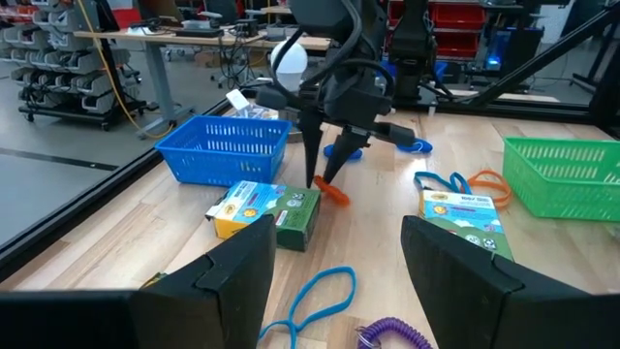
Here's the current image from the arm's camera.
Would the box at [461, 212] be cut away before the middle if you cropped the photo bit by bit from its left side? No
Is the box at [461, 212] less or more of a hazard to an arm working on the left side of the view than to one on the right? Less
